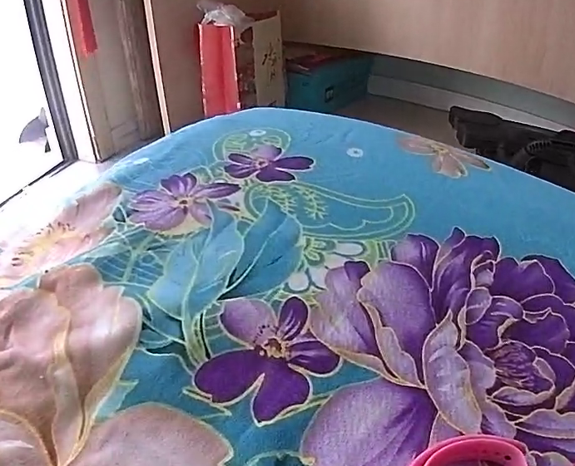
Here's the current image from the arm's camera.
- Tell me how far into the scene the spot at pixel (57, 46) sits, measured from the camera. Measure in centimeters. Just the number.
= 130.8
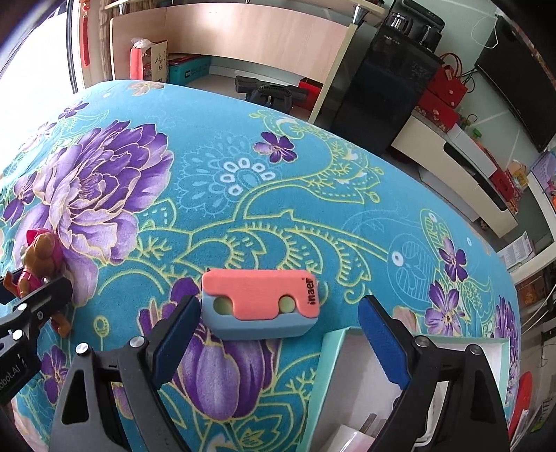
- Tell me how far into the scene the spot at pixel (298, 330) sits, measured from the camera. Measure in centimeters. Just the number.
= 11.8
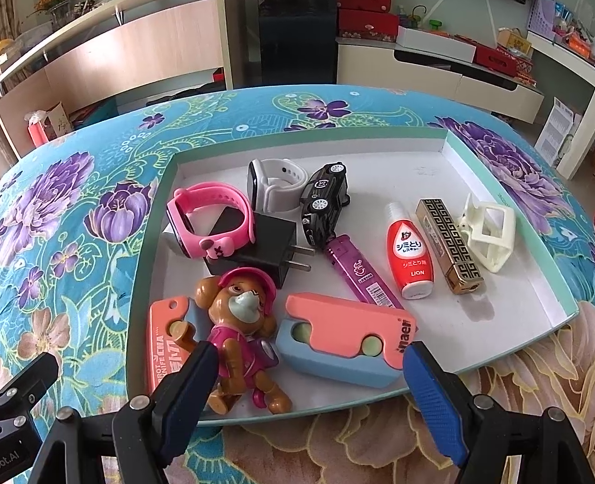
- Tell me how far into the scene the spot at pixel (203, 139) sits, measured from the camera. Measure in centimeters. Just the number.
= 31.1
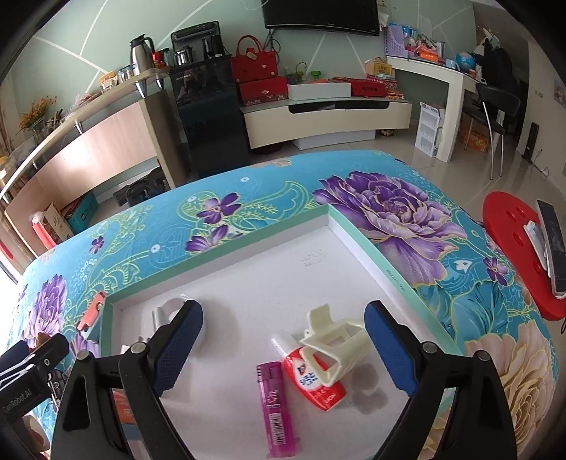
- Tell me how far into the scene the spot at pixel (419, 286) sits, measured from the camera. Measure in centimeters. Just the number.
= 18.4
